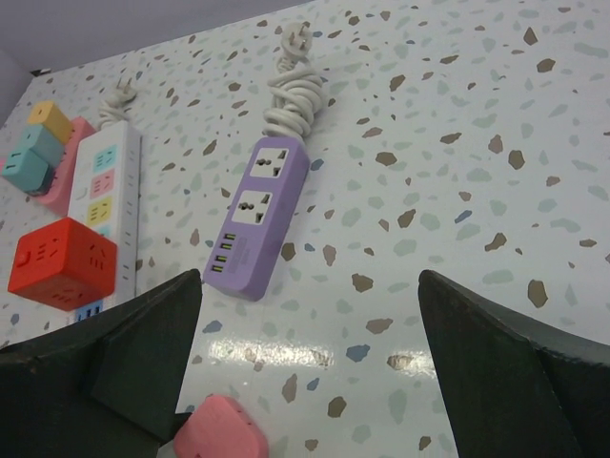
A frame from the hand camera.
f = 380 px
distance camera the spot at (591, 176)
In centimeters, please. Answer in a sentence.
From where the picture was taken, the spot at (591, 176) is about 29.1 centimeters away.
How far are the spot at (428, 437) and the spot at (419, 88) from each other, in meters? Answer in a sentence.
The actual distance between the spot at (428, 437) and the spot at (419, 88) is close to 0.324 meters.
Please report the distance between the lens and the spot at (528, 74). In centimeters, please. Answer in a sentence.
The depth of the spot at (528, 74) is 35.4 centimeters.
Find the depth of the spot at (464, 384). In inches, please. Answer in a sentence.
In camera coordinates, the spot at (464, 384) has a depth of 4.1 inches.
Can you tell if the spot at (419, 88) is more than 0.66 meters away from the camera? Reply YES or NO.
NO
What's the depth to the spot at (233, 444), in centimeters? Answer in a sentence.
The z-distance from the camera to the spot at (233, 444) is 26.9 centimeters.
